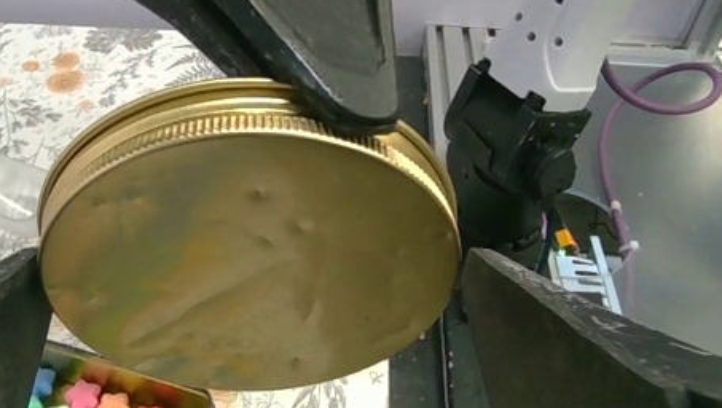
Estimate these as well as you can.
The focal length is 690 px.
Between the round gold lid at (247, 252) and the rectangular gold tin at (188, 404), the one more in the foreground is the round gold lid.
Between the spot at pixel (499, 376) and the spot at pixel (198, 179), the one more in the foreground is the spot at pixel (198, 179).
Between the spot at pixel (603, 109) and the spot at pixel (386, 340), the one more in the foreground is the spot at pixel (386, 340).
